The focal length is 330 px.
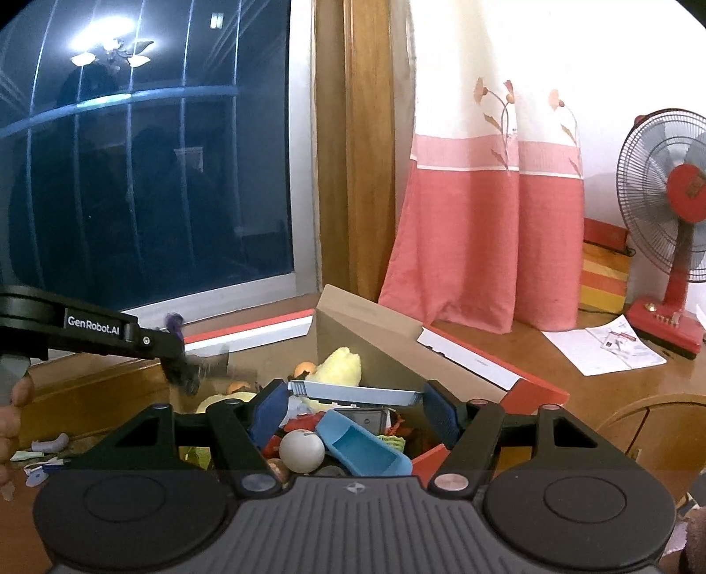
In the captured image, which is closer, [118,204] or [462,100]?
[118,204]

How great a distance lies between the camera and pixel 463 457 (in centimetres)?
6.5

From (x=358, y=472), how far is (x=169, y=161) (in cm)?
51.6

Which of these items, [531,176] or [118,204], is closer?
[118,204]

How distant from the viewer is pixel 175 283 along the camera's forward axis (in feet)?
1.628

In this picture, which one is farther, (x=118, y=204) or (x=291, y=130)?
(x=291, y=130)

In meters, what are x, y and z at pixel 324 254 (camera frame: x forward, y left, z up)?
(0.624, 0.061, 0.103)

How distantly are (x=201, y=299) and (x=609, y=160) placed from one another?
1.052 meters

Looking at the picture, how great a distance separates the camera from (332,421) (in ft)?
0.957

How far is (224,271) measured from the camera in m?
0.544

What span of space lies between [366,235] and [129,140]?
44.3cm

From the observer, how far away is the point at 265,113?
1.635 feet

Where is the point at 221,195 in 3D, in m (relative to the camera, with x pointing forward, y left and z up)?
(0.504, 0.230, 0.192)

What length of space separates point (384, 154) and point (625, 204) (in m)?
0.662

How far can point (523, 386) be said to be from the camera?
0.839ft

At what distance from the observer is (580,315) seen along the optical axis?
74.4 cm

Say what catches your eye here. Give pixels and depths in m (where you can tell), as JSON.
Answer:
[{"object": "box", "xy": [463, 349], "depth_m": 0.552}, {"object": "fan", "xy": [675, 247]}, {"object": "desk", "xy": [618, 398], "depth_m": 0.420}, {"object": "window", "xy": [146, 177]}]

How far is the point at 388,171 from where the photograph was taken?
55.2 cm
